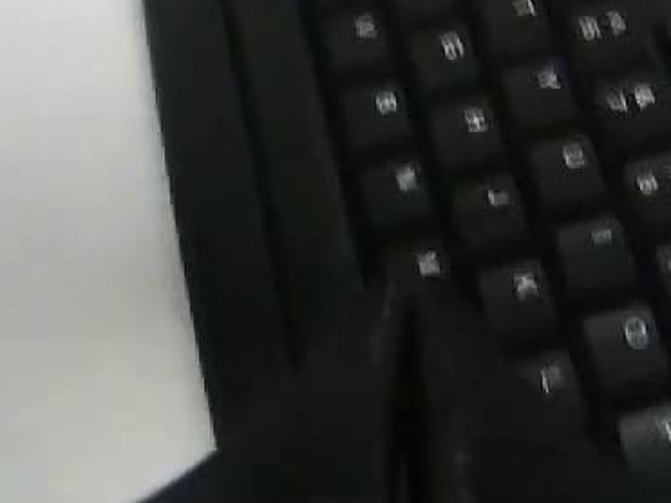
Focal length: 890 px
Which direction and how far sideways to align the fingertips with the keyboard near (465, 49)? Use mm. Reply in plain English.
The side offset from the fingertips to the keyboard near (465, 49) works out to 16mm to the right.
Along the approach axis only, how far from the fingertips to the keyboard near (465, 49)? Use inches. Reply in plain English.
In the gripper's forward direction, the gap from the tips to the keyboard near (465, 49) measures 4.0in.
